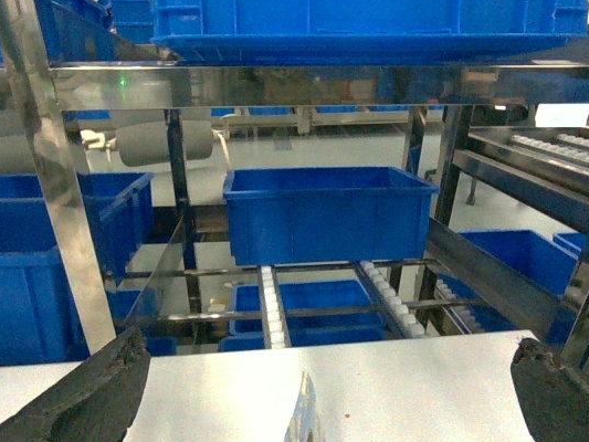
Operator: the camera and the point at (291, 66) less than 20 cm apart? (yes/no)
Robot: No
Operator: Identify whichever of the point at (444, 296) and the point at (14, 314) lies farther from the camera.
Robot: point at (444, 296)
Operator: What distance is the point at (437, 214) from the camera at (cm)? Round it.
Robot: 127
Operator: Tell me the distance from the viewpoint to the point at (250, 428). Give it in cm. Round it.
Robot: 47
